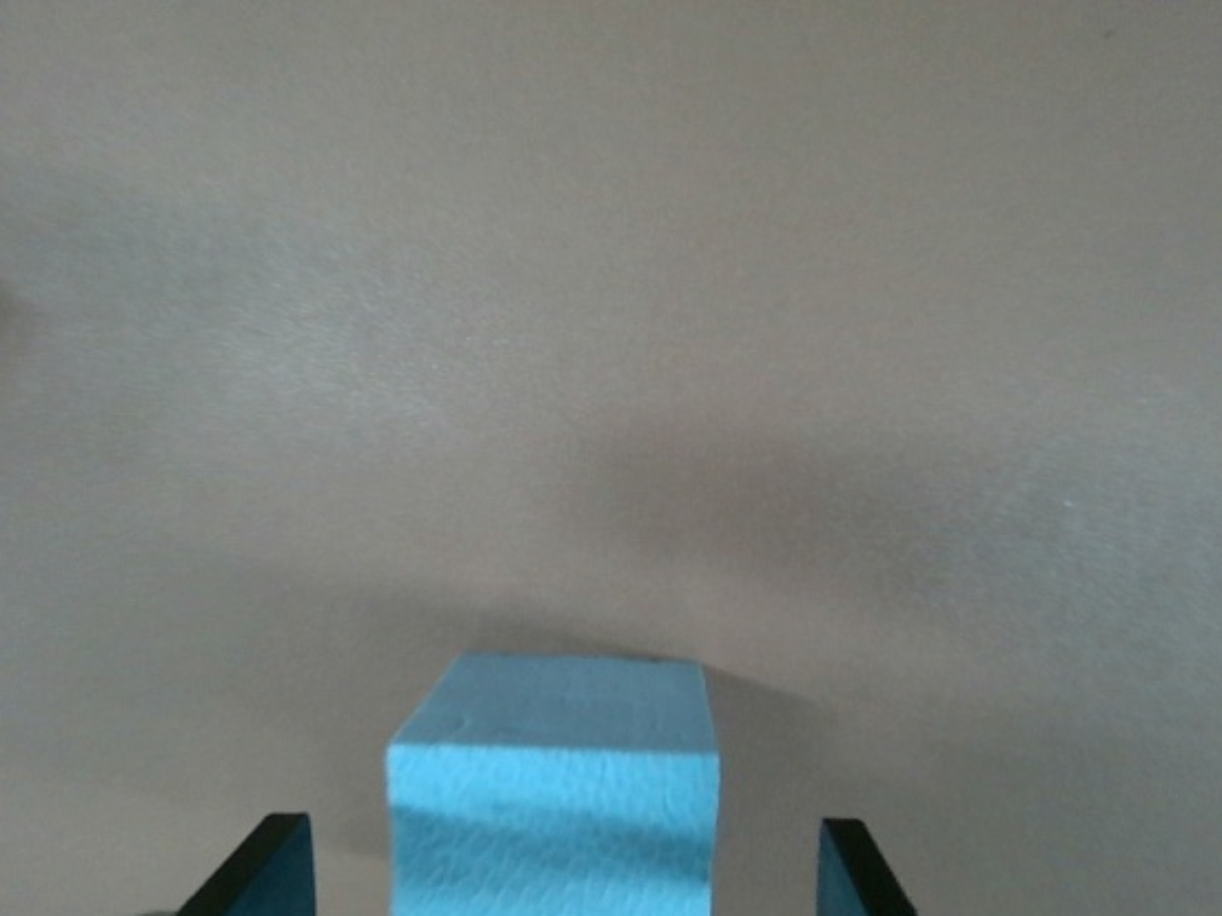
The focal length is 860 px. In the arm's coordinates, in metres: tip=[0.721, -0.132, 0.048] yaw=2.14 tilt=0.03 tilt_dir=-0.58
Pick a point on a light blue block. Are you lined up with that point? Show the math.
Light blue block: at (553, 890)
Spot straight below the gripper: (564, 866)
Error right in the picture ≈ -0.001 m
Error up in the picture ≈ 0.001 m
Picture right, in the arm's axes = (cos(yaw), sin(yaw)) = (cos(2.14), sin(2.14)) = (-0.539, 0.842)
Picture up, in the arm's axes = (-sin(yaw), cos(yaw)) = (-0.842, -0.539)
Move = error right × picture right + error up × picture up = -0.001 × (-0.539, 0.842) + 0.001 × (-0.842, -0.539) = (0.000, -0.001) m
Target = tip + move = (0.721, -0.132) + (0.000, -0.001) = (0.721, -0.133) m
Distance to move = √(0.000² + (-0.001)²) = 0.001 m
Lined up (within 0.02 m)? 0.001 < 0.02, so yes
